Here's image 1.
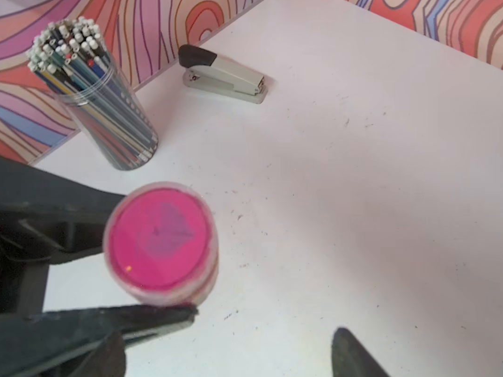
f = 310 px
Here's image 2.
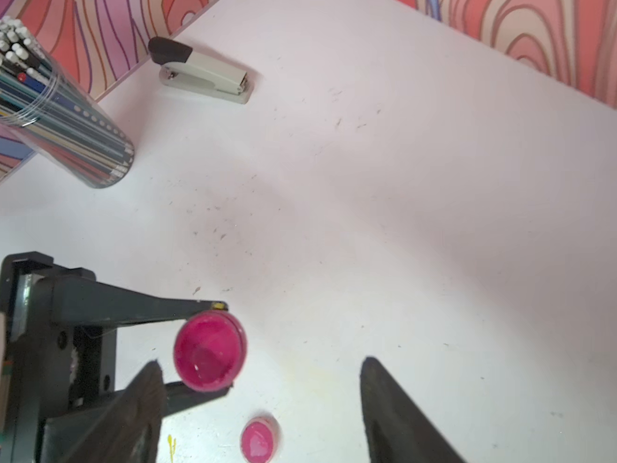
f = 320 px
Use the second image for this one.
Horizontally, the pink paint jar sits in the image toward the left.
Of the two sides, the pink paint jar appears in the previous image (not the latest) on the left.
